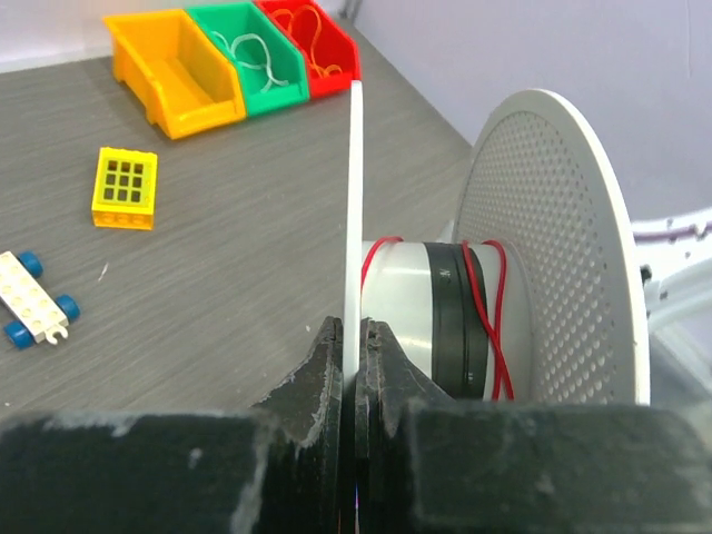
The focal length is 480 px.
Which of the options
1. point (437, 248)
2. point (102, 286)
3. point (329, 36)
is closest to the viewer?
point (437, 248)

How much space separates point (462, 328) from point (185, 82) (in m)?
0.71

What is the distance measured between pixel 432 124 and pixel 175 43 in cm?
46.1

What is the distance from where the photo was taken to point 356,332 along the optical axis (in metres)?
0.11

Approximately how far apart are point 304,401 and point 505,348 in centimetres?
9.8

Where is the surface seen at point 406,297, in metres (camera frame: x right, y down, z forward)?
(0.018, 0.011, 0.167)

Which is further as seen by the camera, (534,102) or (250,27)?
(250,27)

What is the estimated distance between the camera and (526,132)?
0.17 m

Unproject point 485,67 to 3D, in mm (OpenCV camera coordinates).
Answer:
(237, -365, 871)

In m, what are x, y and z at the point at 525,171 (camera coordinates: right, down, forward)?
(0.061, -0.034, 0.172)

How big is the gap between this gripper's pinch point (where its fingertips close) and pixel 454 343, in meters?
0.04

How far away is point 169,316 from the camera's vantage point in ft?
1.78

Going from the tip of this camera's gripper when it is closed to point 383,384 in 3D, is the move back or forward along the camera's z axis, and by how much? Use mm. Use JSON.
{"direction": "back", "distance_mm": 59}

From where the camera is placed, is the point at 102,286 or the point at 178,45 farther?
the point at 178,45

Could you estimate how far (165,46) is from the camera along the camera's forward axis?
2.381ft

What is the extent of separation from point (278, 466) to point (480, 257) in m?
0.15

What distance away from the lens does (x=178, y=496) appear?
0.03 m

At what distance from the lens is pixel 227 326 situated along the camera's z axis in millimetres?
561

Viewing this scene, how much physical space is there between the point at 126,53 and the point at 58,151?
0.16 m

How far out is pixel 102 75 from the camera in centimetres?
69.2

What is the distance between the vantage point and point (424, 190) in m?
0.80

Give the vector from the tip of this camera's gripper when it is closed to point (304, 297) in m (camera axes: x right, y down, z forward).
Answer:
(-0.066, 0.020, 0.468)

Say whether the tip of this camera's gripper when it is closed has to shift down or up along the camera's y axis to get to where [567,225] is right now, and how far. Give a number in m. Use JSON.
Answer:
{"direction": "up", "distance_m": 0.031}

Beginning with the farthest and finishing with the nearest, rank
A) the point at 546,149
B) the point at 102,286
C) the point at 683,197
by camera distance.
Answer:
the point at 683,197
the point at 102,286
the point at 546,149

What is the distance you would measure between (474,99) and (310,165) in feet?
1.24

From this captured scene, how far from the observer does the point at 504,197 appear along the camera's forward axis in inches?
7.51
